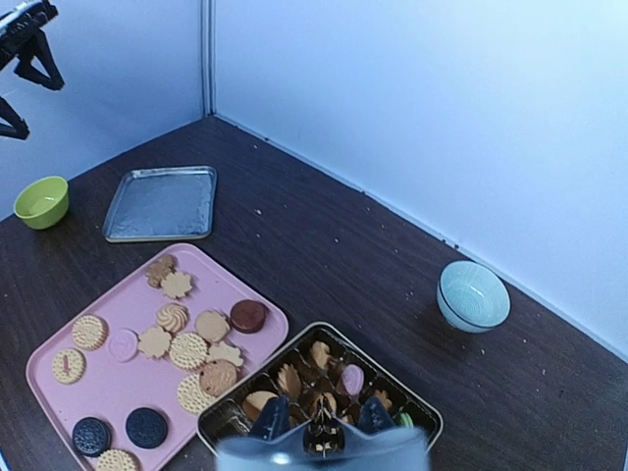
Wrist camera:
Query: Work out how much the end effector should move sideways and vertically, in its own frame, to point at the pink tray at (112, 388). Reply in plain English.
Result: It's 23.9 cm to the left and 19.8 cm down in the gripper's frame.
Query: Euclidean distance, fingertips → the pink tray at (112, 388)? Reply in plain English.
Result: 34.2 cm away.
